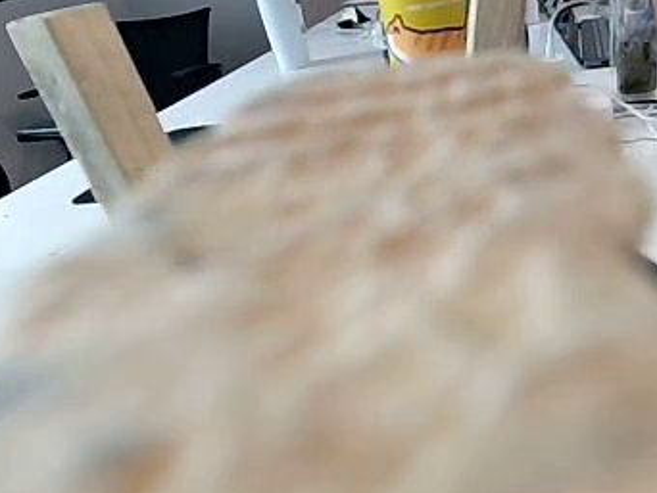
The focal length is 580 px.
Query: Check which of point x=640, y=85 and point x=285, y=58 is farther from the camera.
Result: Point x=285, y=58 is deeper.
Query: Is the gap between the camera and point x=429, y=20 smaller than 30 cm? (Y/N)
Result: N.
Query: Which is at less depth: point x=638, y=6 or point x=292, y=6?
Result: Should be point x=638, y=6.
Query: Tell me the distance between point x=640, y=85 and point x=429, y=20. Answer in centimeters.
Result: Approximately 33.8 cm.
